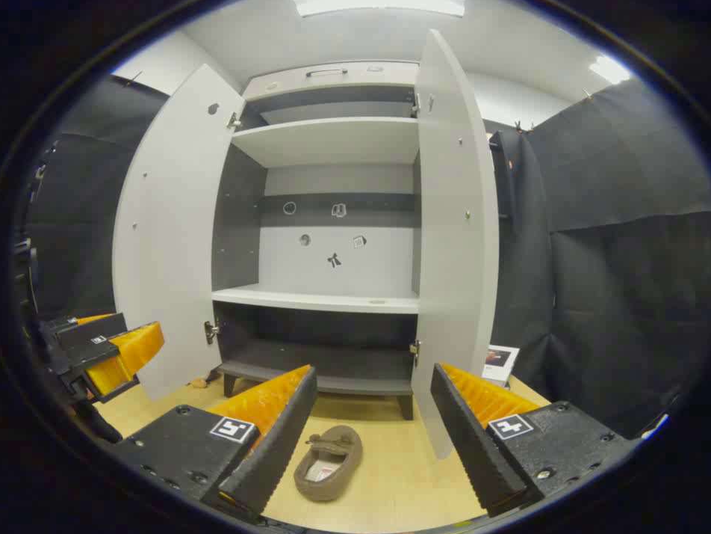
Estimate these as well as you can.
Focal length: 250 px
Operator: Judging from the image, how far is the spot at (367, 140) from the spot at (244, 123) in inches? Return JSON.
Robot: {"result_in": 14.3}
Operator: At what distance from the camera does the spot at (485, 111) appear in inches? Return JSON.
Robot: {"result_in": 36.5}
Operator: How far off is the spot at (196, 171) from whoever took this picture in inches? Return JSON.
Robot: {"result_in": 15.1}
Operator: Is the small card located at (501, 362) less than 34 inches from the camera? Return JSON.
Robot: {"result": true}
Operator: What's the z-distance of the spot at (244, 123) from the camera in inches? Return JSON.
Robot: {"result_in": 20.1}
